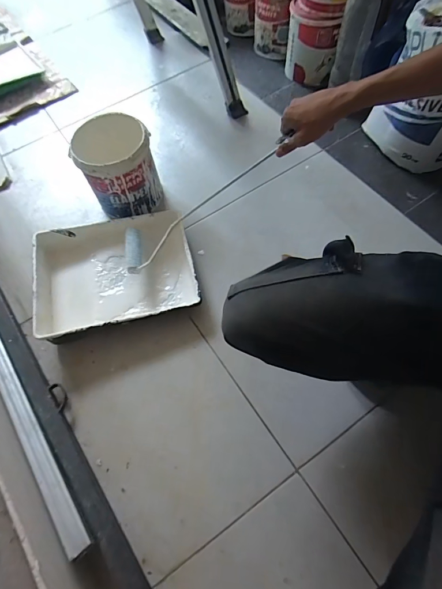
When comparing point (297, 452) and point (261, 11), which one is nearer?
point (297, 452)

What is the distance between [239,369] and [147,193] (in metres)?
0.508

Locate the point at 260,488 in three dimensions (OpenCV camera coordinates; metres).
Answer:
(0.073, 0.359, 0.623)

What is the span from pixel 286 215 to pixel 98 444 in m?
0.703

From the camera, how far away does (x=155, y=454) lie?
0.658 m

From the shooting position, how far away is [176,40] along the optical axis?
1283 mm

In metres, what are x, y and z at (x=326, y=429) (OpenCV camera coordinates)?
(0.207, 0.264, 0.658)

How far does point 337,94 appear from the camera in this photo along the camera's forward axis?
46.6 centimetres

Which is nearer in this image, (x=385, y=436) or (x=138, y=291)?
(x=385, y=436)

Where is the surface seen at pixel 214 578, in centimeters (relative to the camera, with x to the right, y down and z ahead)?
(-1.0, 48.5, 57.4)

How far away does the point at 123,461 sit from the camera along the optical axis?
0.659m

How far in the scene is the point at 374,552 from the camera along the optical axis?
1.765 ft

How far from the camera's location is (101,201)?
35.32 inches

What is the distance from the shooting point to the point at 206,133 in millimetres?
1068

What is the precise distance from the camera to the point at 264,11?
1109mm

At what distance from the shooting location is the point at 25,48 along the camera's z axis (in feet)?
4.194

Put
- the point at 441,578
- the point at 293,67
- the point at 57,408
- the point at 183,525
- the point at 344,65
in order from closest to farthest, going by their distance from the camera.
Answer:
the point at 441,578, the point at 183,525, the point at 57,408, the point at 344,65, the point at 293,67

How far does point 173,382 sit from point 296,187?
62.1 cm

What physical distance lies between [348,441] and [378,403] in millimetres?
98

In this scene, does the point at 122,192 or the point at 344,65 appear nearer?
the point at 122,192

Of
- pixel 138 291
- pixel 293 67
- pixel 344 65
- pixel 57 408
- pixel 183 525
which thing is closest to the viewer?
pixel 183 525

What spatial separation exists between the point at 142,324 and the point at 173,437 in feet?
0.865

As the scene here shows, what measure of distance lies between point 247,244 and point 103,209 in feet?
1.335
